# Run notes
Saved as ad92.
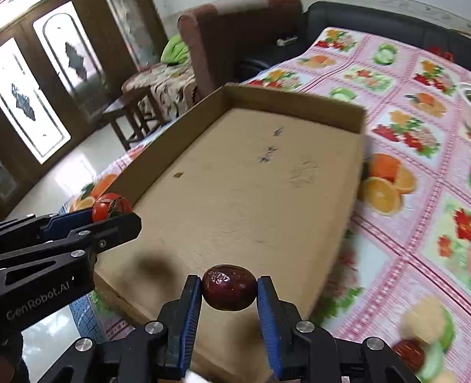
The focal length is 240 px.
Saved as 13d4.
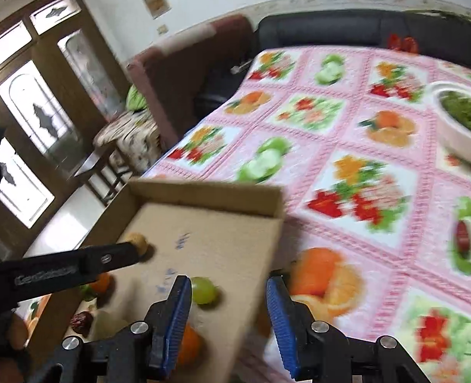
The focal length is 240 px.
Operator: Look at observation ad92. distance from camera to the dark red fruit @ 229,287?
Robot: Approximately 11.1 centimeters.
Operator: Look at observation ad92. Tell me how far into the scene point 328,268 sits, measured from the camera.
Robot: Approximately 12.8 centimeters.
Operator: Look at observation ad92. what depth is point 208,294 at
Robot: Approximately 11.1 centimeters.
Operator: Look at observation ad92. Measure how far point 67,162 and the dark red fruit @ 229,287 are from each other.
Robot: Approximately 301.9 centimeters.
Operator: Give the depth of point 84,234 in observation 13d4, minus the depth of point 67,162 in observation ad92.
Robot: -54.4 centimeters.
